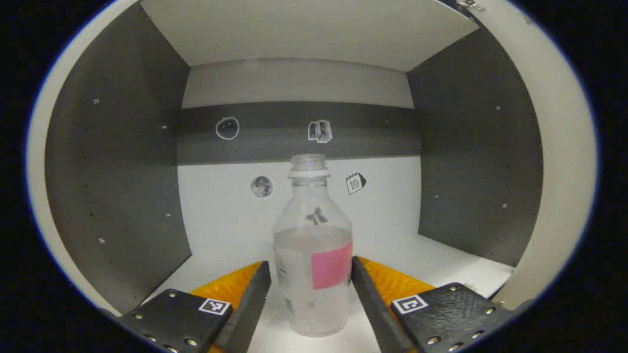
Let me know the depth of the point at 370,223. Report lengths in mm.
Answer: Looks like 367 millimeters.
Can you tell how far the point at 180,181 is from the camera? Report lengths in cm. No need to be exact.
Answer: About 29 centimeters.
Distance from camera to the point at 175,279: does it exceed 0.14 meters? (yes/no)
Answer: yes
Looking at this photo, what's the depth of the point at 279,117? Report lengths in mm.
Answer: The depth is 321 millimeters.
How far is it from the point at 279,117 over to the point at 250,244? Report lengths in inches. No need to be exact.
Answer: Roughly 11 inches.
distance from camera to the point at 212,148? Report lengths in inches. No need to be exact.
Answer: 12 inches from the camera.
